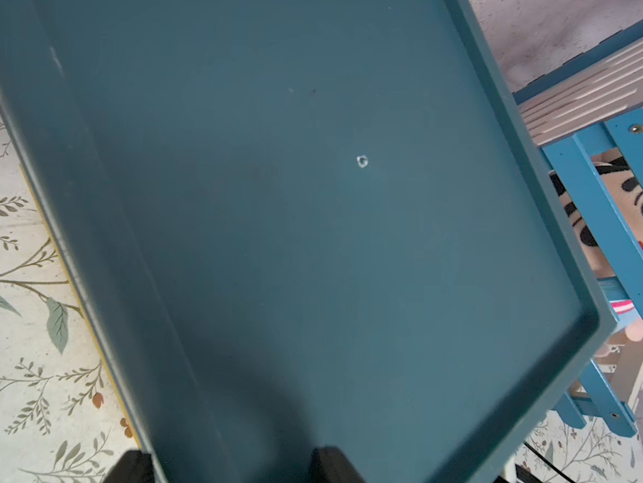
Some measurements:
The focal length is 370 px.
which of the surface at (x=18, y=441) and the surface at (x=461, y=211) does the camera see from farther away -> surface at (x=18, y=441)
Where along the depth axis is the surface at (x=606, y=256), counting from the camera in m? Round it. Just the number. -> 0.36
Which object, the surface at (x=438, y=161) or the surface at (x=167, y=3), has more distance to the camera? -> surface at (x=438, y=161)
Depth reading at the surface at (x=252, y=44) in m? Round it. Just the number. -> 0.11
Checking: how far is the surface at (x=167, y=3) from the surface at (x=606, y=256) in m? Round it. Just the number. -> 0.39
Estimate the camera's range to the surface at (x=477, y=338). Measure in m. Round it. Just the number. -> 0.14
